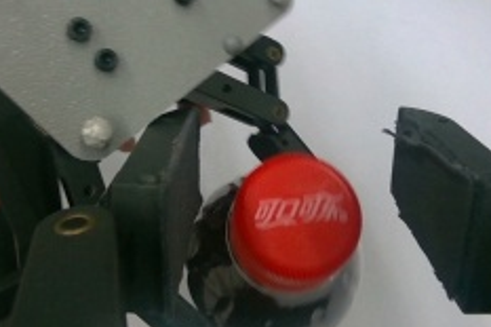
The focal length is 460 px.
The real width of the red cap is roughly 2.6 cm.
